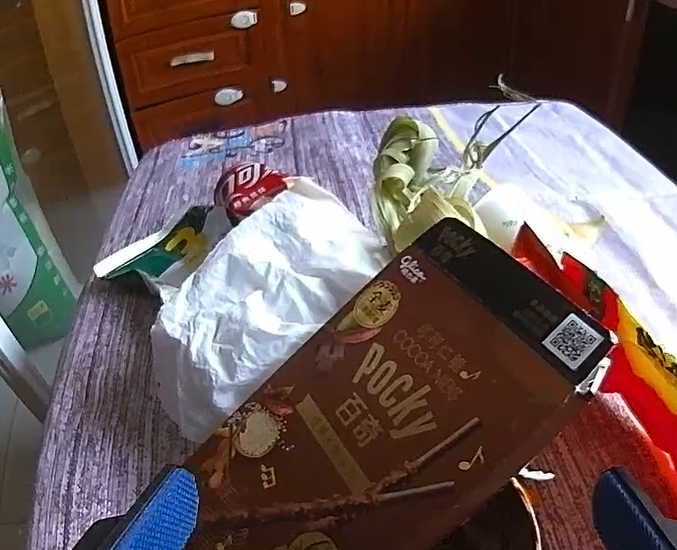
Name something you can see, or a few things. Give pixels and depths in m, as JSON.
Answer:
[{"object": "white plastic bag", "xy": [257, 298], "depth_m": 0.237}, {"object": "brown Pocky box", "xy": [376, 409], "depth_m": 0.180}]

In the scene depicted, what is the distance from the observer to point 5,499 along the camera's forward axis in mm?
787

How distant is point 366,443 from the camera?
0.573ft

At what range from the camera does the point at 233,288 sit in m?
0.24

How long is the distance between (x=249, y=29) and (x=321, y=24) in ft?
0.66

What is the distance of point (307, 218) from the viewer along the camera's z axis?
27.2 centimetres

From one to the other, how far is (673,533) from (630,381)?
17.9 cm

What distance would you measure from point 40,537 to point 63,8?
3.845 ft

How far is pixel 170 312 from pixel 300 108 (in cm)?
130.2

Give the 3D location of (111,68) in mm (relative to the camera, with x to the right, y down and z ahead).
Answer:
(-646, -593, 1187)

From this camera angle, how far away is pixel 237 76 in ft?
4.33

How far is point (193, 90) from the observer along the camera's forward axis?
131.3 cm

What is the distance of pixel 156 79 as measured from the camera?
1.27 m

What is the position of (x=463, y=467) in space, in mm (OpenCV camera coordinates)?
(42, 65, 152)

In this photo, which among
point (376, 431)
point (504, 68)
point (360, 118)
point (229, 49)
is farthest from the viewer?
point (504, 68)

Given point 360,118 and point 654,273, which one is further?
point 360,118

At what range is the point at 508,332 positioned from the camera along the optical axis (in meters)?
0.17

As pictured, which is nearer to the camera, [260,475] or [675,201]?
[260,475]
